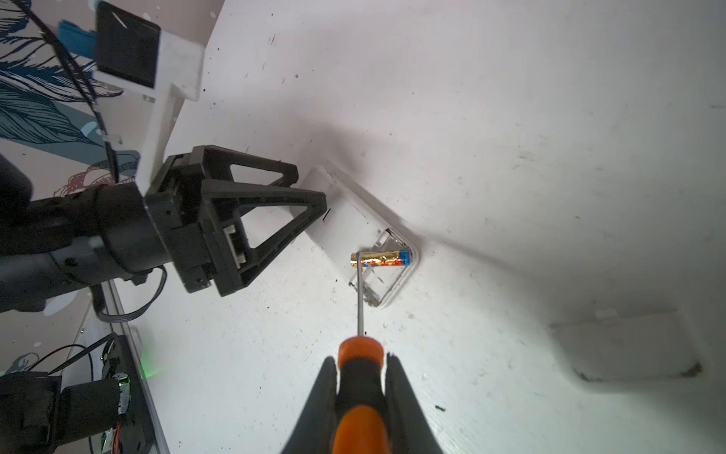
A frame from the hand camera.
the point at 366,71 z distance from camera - 0.246 m
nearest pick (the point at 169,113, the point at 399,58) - the point at 169,113
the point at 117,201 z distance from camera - 0.158 m
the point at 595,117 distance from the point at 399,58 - 0.153 m
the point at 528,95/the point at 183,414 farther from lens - the point at 183,414
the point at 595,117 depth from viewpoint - 0.143 m
